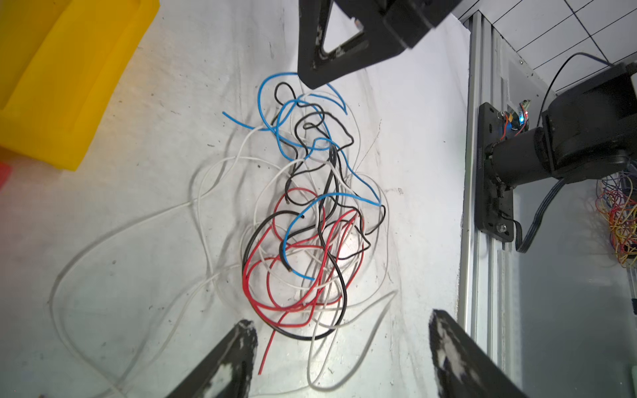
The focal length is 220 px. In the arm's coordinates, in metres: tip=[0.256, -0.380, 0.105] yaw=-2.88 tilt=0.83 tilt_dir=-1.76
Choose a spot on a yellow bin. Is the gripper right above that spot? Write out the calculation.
Yellow bin: at (69, 43)
Going straight down, the gripper lands at: (281, 298)
Gap right in the image ≈ -0.121 m
Gap up in the image ≈ 0.119 m
Image right, in the arm's axes = (cos(yaw), sin(yaw)) = (cos(-2.88), sin(-2.88)) = (-0.966, -0.259)
Image up, in the arm's axes = (-sin(yaw), cos(yaw)) = (0.259, -0.966)
Move = gap right × image right + gap up × image up = -0.121 × (-0.966, -0.259) + 0.119 × (0.259, -0.966) = (0.148, -0.084) m
Goal = tip + move = (0.256, -0.380) + (0.148, -0.084) = (0.404, -0.464) m
Length of the move = √(0.148² + (-0.084)²) = 0.170 m
Lined up (within 0.02 m)? 0.170 ≥ 0.02, so no
